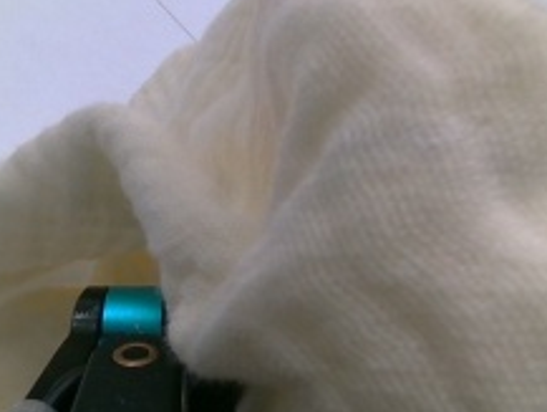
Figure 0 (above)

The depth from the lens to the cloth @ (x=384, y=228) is 2 inches.
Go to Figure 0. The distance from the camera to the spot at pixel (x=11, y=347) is 6 inches.
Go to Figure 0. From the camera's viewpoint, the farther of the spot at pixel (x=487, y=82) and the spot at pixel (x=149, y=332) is the spot at pixel (x=149, y=332).
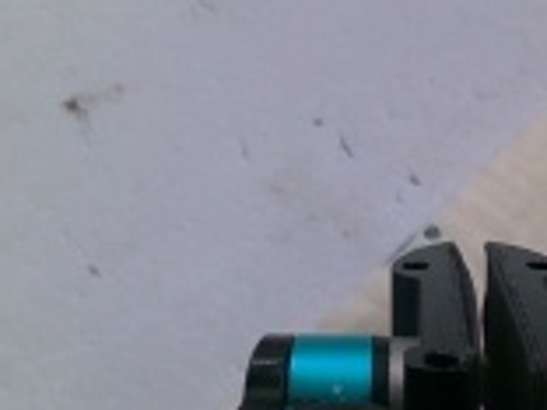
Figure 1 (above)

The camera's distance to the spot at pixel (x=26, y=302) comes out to 6 inches.
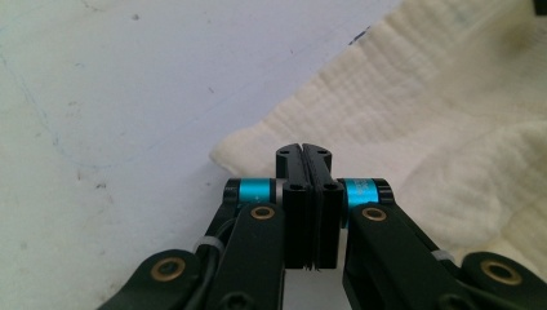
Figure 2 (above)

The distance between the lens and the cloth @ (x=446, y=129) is 6 inches.
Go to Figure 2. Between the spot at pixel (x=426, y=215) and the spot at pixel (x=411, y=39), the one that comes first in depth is the spot at pixel (x=426, y=215).
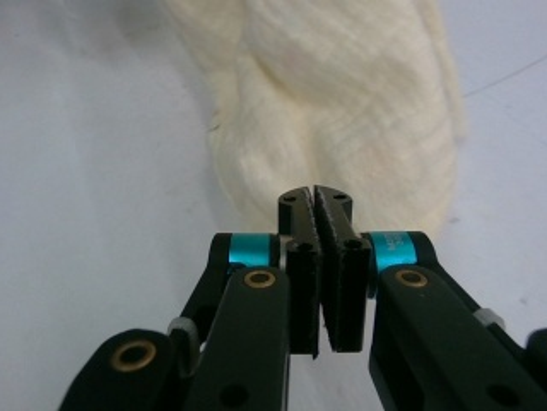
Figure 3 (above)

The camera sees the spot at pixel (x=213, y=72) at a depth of 8 inches.
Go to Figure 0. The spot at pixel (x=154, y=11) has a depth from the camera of 10 inches.
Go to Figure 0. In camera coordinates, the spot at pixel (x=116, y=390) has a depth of 3 inches.
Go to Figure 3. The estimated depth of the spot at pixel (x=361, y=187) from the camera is 7 inches.
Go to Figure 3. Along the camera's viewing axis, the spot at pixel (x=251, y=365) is 2 inches out.
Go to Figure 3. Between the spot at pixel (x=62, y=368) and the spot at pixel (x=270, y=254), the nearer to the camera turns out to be the spot at pixel (x=270, y=254).
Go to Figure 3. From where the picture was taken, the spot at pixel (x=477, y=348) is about 2 inches away.
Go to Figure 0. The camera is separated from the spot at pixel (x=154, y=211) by 3 inches.
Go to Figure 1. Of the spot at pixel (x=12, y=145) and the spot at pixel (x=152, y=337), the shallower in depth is the spot at pixel (x=152, y=337).
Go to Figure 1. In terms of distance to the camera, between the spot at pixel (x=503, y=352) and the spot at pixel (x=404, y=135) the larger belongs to the spot at pixel (x=404, y=135).
